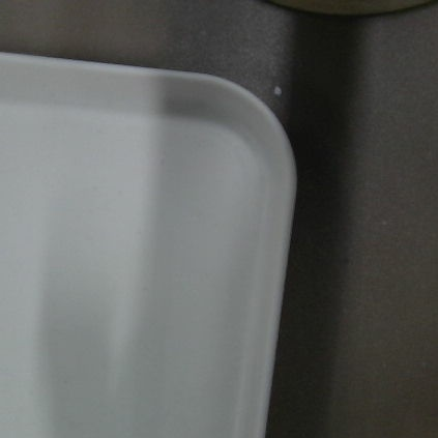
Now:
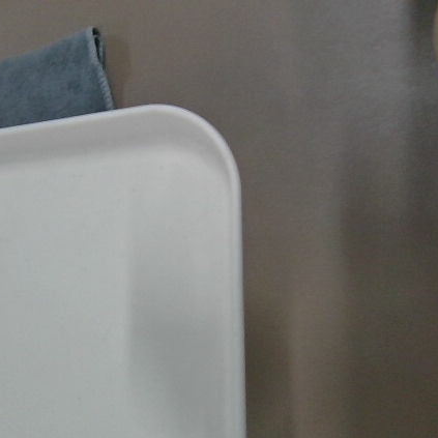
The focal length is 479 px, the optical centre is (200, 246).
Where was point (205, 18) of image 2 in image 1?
out of view
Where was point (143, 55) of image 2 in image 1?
out of view
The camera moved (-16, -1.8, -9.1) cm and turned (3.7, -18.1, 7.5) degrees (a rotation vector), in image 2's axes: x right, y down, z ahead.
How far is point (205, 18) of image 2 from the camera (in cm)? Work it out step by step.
Same point in image 1: out of view, so can't triangulate
Estimated depth ≈ 36.0 cm
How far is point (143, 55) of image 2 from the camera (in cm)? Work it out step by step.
Same point in image 1: out of view, so can't triangulate
Estimated depth ≈ 36.6 cm
